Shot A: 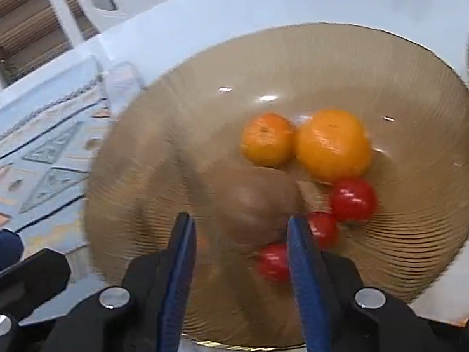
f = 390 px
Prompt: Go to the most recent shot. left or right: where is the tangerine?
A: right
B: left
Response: A

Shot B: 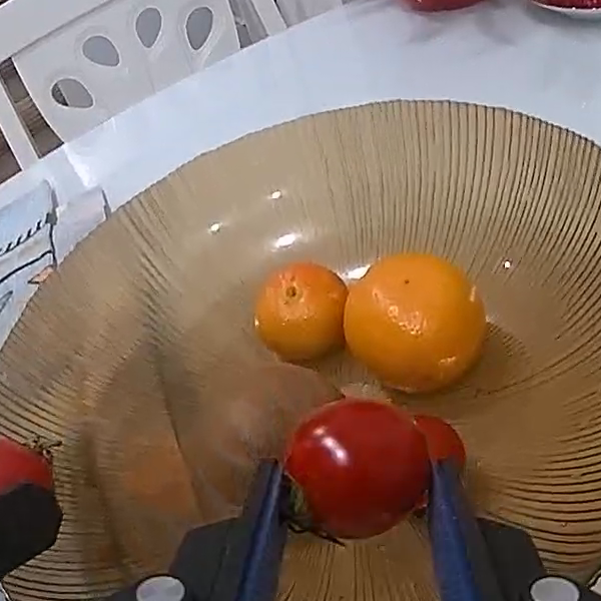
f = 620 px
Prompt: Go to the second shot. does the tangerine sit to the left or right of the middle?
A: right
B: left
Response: A

